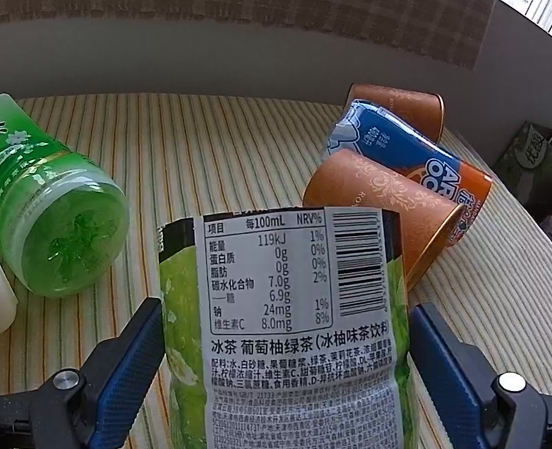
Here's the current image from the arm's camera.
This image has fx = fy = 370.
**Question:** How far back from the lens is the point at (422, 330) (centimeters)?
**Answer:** 9.5cm

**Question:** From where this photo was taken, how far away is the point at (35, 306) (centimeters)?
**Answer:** 15.2cm

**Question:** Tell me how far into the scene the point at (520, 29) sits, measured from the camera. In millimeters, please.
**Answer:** 422mm

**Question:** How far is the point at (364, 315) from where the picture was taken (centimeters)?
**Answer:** 8.3cm

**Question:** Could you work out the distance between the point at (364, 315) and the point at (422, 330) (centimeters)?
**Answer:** 2.5cm

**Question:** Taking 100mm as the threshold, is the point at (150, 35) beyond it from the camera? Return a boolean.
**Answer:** true

